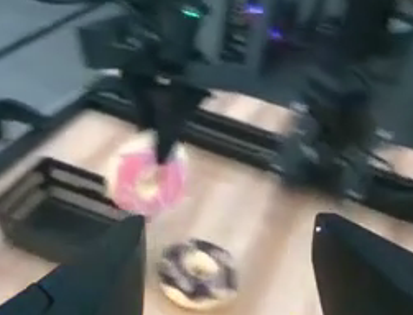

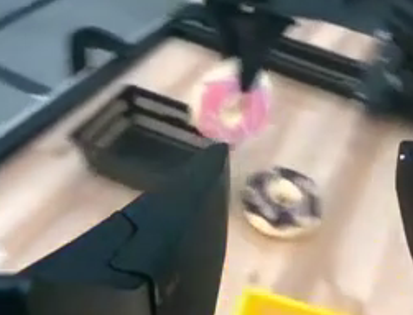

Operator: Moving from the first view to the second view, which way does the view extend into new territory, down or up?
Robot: Down
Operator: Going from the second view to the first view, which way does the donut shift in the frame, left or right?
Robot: Left
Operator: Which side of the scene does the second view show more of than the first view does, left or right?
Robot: Left
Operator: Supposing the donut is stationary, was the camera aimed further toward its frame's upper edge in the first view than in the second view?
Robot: Yes
